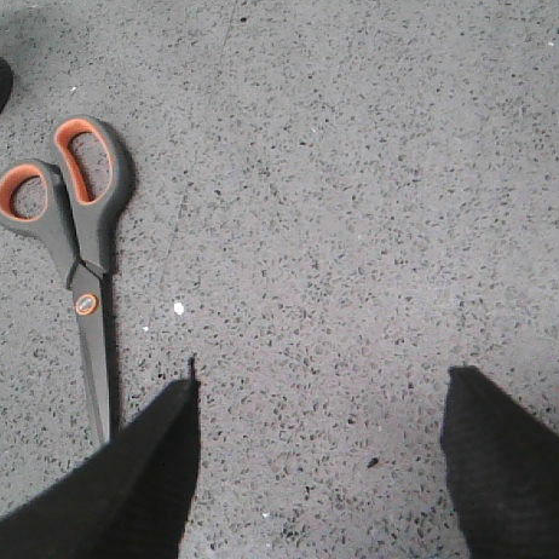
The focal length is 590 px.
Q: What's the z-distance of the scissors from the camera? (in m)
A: 0.307
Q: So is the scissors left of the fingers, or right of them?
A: left
